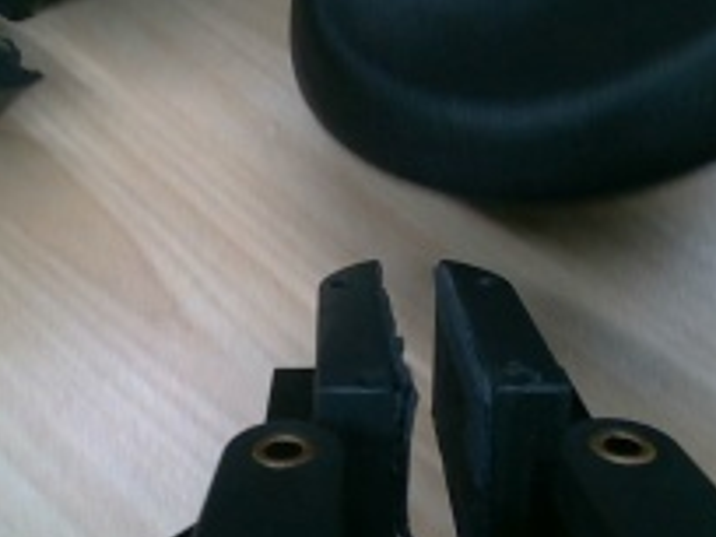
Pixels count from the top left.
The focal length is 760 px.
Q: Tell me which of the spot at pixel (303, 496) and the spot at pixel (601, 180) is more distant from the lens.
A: the spot at pixel (601, 180)
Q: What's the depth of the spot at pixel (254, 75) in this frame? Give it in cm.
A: around 14.5 cm
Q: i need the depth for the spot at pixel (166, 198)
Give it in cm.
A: around 14.2 cm
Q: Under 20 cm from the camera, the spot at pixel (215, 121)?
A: yes
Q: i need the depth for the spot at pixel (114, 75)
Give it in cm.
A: around 15.0 cm
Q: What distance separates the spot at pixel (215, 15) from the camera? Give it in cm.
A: around 14.9 cm
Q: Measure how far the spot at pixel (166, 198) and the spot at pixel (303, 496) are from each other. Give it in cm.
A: around 9.4 cm
